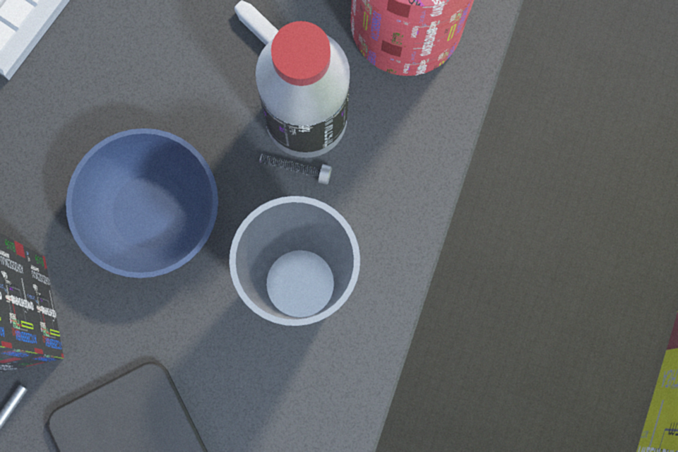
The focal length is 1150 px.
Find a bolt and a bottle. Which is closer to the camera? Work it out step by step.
Bolt: at (299, 168), depth ≈ 69.7 cm
Bottle: at (304, 90), depth ≈ 59.3 cm
Compare the depths: 59.3 < 69.7
Closer to the camera: bottle
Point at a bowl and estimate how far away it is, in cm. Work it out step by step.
Position in the image: (142, 203)
Opposite edges: (88, 256), (195, 149)
Apparent size = sqrt((195 - 88)^2 + (256 - 149)^2) = 151 px
Actual size ≈ 8.7 cm
Distance from the camera = focal length * actual size / apparent size = 1150 * 8.7 / 151 = 66.3 cm
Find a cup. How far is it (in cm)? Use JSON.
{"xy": [294, 260], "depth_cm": 69.2}
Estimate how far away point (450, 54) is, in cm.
70.5
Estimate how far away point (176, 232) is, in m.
0.694
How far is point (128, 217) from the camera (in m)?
0.695
